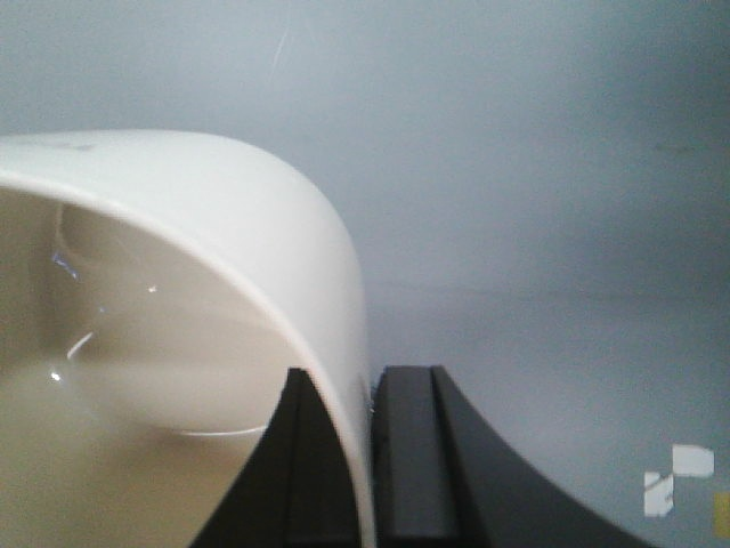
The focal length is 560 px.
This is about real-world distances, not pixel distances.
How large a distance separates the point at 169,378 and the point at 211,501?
3.8 cm

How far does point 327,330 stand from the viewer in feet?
0.339

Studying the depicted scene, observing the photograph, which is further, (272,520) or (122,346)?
(122,346)

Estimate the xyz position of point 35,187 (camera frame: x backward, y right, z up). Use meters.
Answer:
(-0.083, -0.048, 0.010)

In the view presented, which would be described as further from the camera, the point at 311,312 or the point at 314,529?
the point at 311,312

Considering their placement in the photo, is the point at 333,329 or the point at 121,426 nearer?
the point at 333,329

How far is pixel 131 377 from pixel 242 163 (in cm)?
8.8

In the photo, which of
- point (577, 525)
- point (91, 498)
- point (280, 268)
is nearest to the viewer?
point (577, 525)

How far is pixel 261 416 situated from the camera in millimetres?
169

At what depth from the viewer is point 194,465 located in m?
0.169

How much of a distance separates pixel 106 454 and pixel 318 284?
4.19 inches

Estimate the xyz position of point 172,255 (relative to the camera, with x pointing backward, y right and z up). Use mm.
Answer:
(-162, -55, 0)

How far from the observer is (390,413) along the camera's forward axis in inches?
3.85

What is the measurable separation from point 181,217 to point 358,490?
4.9 centimetres

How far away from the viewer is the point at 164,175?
3.98 inches

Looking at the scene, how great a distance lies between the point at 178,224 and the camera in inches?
3.40

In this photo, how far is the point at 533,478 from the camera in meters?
0.078

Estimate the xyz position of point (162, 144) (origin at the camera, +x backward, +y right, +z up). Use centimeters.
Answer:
(-12.2, -4.3, 2.4)

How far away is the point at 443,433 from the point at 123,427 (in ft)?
0.404

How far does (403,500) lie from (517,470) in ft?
0.054

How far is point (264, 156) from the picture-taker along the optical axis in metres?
0.147

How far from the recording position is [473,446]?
0.086 m

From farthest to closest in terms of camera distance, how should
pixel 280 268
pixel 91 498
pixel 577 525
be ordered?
pixel 91 498 → pixel 280 268 → pixel 577 525
